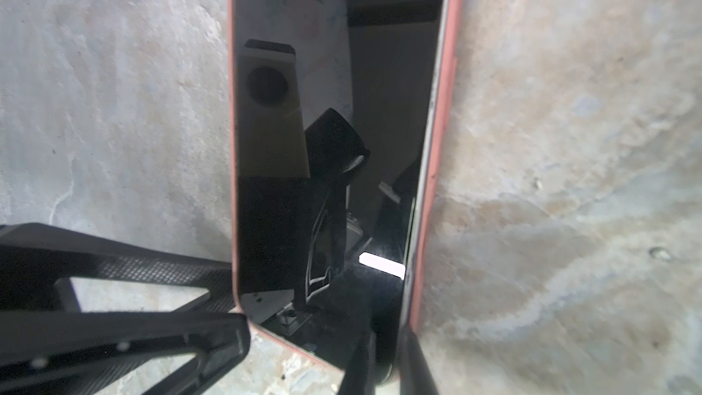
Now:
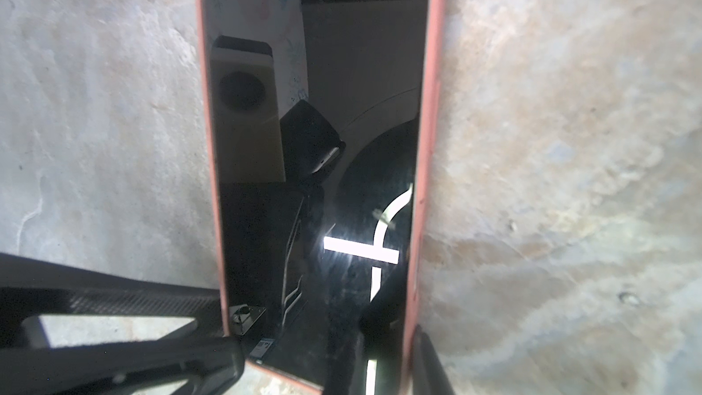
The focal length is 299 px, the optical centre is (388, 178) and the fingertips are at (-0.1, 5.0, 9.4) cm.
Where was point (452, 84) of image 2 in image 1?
[475, 42]
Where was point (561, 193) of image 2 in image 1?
[588, 147]
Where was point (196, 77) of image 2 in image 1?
[221, 52]
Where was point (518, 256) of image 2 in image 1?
[543, 215]
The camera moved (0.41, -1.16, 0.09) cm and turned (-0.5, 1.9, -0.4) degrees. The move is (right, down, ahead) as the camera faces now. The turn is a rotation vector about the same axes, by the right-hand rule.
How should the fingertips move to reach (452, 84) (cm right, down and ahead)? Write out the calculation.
In image 1: (475, 42)
Lens distortion: small
Without the rotation = (475, 42) rotated by (0.5, -1.9, 0.4) degrees = (466, 41)
Parallax in y = 41 - 84 = -43 px
Pixels from centre = 41 - 178 = -137 px
Depth = (focal length · move down - pixels from centre · move ahead) / parallax = (299 · (-1.16) - (-137) · 0.09) / (-43) = (-346.84 - (-12.33)) / (-43) = -334.51 / (-43) = 7.8 cm
Right of the camera ≈ 1.7 cm
Down from the camera ≈ -2.3 cm
Offset = (right, down, depth) - fingertips = (1.7, -2.3, 7.8) - (-0.1, 5.0, 9.4) = (1.8, -7.3, -1.6) cm
Would the fingertips close on that exact spot? no
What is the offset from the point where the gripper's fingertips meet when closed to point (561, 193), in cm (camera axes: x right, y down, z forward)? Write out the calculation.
In image 1: (588, 147)
Lens distortion: small
Without the rotation = (588, 147) rotated by (0.5, -1.9, 0.4) degrees = (574, 146)
Parallax in y = 146 - 193 = -47 px
Pixels from centre = 146 - 178 = -32 px
Depth = (focal length · move down - pixels from centre · move ahead) / parallax = (299 · (-1.16) - (-32) · 0.09) / (-47) = (-346.84 - (-2.88)) / (-47) = -343.96 / (-47) = 7.3 cm
Right of the camera = (x - centre x) · depth / focal length = (561 - 388) · 7.3 / 299 = 4.2 cm
Down from the camera = (y - centre y) · depth / focal length = (193 - 178) · 7.3 / 299 = 0.4 cm
Offset = (right, down, depth) - fingertips = (4.2, 0.4, 7.3) - (-0.1, 5.0, 9.4) = (4.3, -4.6, -2.1) cm
Would the fingertips close on that exact spot? no
